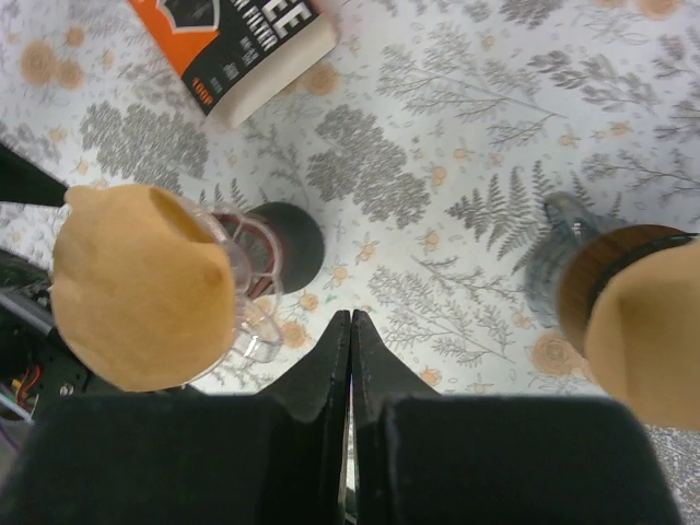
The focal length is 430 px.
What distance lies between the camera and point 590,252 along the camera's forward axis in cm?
27.3

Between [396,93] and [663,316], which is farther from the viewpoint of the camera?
[396,93]

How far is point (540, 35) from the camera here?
357 mm

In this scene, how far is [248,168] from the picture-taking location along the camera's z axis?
426 millimetres

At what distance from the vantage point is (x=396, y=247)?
1.332ft

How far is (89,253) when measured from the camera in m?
0.21

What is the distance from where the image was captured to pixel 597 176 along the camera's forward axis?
14.27 inches

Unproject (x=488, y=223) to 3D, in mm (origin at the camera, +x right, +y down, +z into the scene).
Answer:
(121, -39, 386)

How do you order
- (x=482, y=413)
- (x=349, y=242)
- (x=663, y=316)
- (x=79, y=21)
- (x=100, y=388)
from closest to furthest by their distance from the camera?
(x=482, y=413)
(x=663, y=316)
(x=349, y=242)
(x=79, y=21)
(x=100, y=388)

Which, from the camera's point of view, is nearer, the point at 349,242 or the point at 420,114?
the point at 420,114

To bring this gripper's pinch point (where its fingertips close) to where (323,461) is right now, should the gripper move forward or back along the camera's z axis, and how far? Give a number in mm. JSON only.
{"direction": "back", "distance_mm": 97}

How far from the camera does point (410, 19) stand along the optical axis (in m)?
0.38

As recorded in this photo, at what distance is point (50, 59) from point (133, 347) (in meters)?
0.41

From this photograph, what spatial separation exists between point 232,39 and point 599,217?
34.3 cm

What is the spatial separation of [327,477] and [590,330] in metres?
0.19

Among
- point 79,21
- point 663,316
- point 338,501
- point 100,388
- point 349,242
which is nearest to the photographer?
point 338,501

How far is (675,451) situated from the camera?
37.8 centimetres

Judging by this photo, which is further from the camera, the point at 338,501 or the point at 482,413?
the point at 338,501

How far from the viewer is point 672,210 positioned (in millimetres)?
354

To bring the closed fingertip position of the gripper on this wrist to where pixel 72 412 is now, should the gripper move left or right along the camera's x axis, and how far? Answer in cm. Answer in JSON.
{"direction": "left", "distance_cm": 2.0}

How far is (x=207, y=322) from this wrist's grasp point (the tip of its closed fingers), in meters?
0.09

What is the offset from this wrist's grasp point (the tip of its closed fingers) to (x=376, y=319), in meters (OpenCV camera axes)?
(0.024, 0.032, 0.270)

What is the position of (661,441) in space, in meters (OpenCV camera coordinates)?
(0.275, 0.156, 0.379)

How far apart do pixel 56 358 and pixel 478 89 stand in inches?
21.47

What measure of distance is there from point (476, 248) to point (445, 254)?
0.091 ft

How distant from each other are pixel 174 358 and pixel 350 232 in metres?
0.23

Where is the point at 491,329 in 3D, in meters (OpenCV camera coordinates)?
(0.128, 0.058, 0.398)
